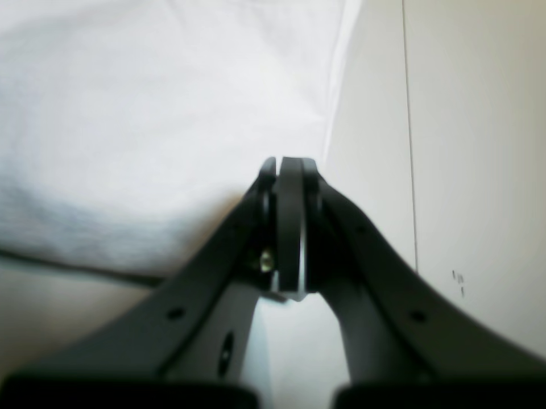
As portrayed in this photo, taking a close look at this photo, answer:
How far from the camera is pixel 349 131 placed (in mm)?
208

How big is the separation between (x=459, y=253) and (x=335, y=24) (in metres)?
0.191

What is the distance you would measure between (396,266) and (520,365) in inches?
1.10

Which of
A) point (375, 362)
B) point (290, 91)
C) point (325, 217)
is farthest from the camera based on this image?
point (290, 91)

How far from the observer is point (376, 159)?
0.209 meters

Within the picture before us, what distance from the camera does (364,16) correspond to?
0.781 feet

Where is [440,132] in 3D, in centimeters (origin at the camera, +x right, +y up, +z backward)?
(12.8, 5.5, -22.8)

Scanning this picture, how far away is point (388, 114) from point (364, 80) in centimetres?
3.0

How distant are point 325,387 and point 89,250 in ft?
0.471

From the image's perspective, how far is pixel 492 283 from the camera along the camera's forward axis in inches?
8.49

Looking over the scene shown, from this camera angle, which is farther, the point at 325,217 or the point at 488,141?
the point at 488,141

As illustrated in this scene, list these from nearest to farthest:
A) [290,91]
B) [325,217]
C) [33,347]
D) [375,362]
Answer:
[375,362]
[325,217]
[33,347]
[290,91]

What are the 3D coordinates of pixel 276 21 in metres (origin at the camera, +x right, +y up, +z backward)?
(0.003, 0.122, -0.208)

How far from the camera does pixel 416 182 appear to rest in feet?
0.713

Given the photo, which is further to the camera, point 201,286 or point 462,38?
point 462,38

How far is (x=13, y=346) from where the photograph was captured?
14.0 centimetres

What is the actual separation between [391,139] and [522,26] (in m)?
0.227

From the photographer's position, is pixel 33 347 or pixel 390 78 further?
pixel 390 78

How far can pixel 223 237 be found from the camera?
81 millimetres

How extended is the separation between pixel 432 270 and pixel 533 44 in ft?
0.884

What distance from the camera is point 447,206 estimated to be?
219mm

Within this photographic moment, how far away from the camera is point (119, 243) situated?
0.506 ft

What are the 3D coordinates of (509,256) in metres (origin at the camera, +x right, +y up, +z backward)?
(0.181, -0.040, -0.225)
